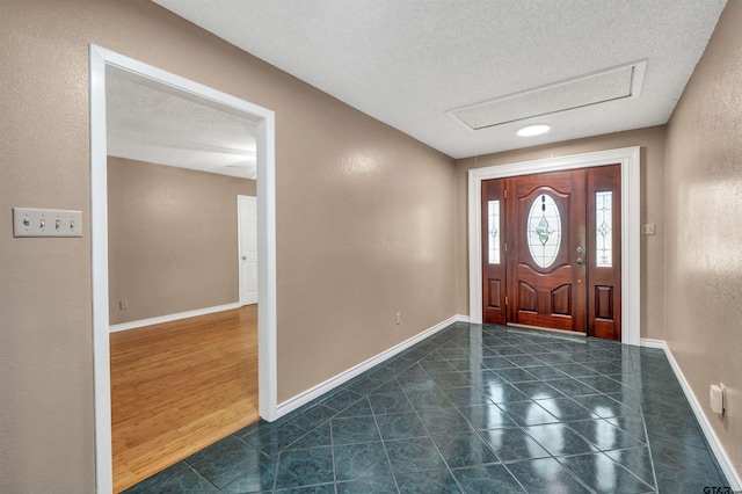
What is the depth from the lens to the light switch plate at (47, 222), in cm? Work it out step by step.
Edges: (13, 222), (82, 223)
True size parallel to the image plane ≈ 28.2 cm
Apparent size = √((82 − 13)² + (223 − 222)²) = 69 px
Focal length ≈ 330 px
Distance from the camera = focal length × true size / apparent size = 330 × 28.2 / 69 = 134.9 cm
